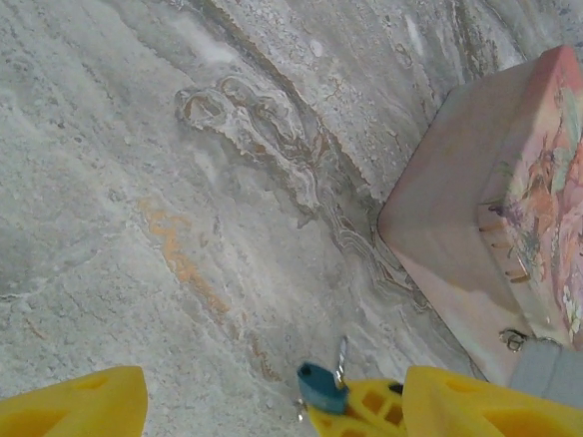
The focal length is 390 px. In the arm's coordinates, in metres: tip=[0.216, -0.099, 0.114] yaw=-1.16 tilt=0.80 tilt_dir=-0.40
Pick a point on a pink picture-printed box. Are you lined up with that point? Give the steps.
Pink picture-printed box: pixel (481, 217)
Spot straight below the gripper: (135, 330)
Error right in the image ≈ 0.162 m
Error up in the image ≈ 0.057 m
Image right, in the arm's axes = (cos(yaw), sin(yaw)) = (cos(-1.16), sin(-1.16)) = (0.399, -0.917)
Image up, in the arm's axes = (-sin(yaw), cos(yaw)) = (0.917, 0.399)
Move = error right · image right + error up · image up = 0.162 · (0.399, -0.917) + 0.057 · (0.917, 0.399) = (0.117, -0.126) m
Target = tip + move = (0.216, -0.099) + (0.117, -0.126) = (0.333, -0.225) m
Length of the move = √(0.117² + (-0.126)²) = 0.172 m
Lined up (within 0.02 m)? 0.172 ≥ 0.02, so no
